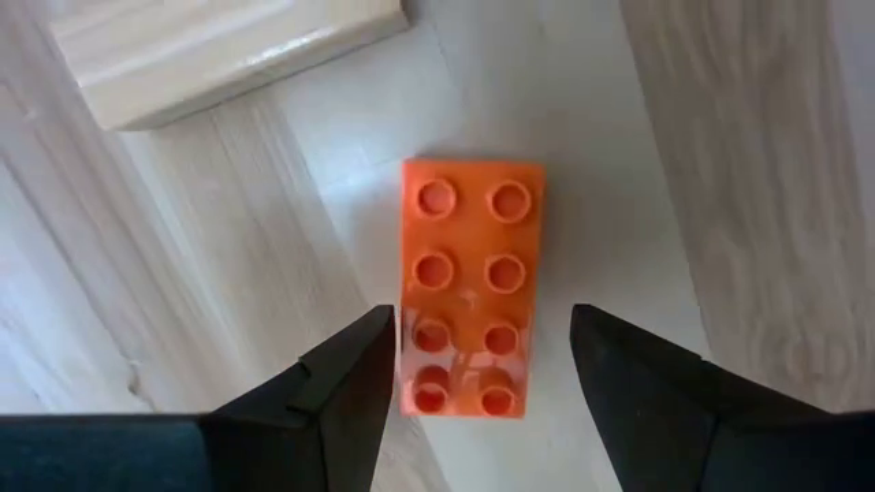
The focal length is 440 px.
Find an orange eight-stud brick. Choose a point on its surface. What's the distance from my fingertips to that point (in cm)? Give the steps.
Where the fingertips would meet: at (482, 327), depth ≈ 11.0 cm
Orange eight-stud brick: at (469, 274), depth ≈ 10.6 cm
Forward = object depth - fingertip depth = 10.6 - 11.0 = -0.4 cm
Right of the fingertips ≈ -0.3 cm
Down from the fingertips ≈ -1.3 cm
Straight-line distance = sqrt(forward^2 + right^2 + down^2) = sqrt((-0.4)^2 + (-0.3)^2 + (-1.3)^2) = 1.4 cm
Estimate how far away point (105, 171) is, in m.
0.116
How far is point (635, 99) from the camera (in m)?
0.109
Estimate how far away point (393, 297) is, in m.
0.123
